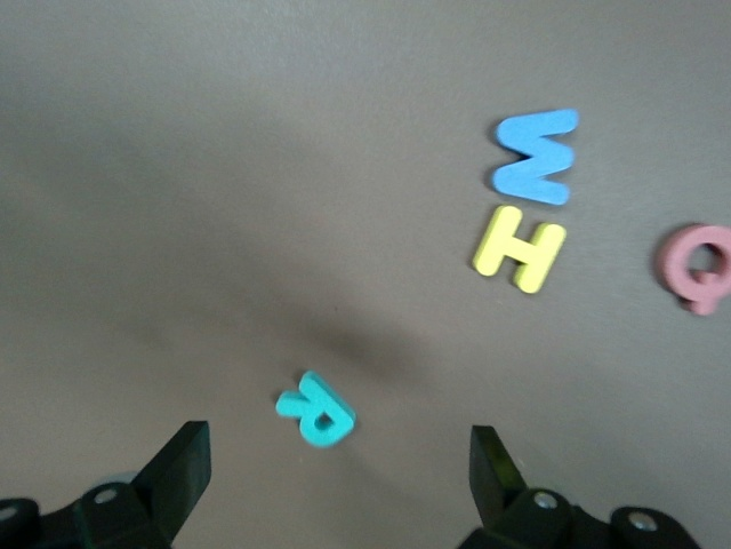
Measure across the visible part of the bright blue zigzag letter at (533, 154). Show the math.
Actual size ≈ 3.5 cm
Edges: (528, 198), (539, 113)
Size in pixels = √((539 − 528)² + (198 − 113)²) = 86 px
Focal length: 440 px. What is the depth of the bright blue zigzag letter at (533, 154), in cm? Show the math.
Distance from the camera = focal length × actual size / size in pixels = 440 × 3.5 / 86 = 17.9 cm
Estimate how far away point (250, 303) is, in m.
0.21
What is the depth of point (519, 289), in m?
0.20
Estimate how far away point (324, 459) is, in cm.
22.6
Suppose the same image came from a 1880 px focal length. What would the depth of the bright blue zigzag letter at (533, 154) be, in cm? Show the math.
Distance from the camera = focal length × actual size / size in pixels = 1880 × 3.5 / 86 = 76.5 cm
